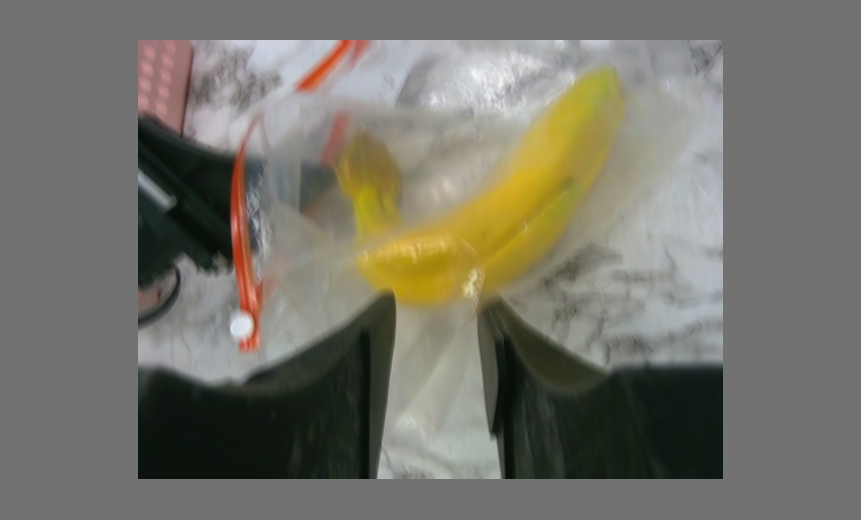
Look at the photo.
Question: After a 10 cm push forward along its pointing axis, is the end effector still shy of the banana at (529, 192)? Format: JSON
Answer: {"answer": false}

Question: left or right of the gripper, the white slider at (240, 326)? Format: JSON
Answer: {"answer": "left"}

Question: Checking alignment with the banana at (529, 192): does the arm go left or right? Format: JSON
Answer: {"answer": "right"}

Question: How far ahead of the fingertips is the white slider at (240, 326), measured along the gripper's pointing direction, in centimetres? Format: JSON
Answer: {"answer_cm": 2.8}

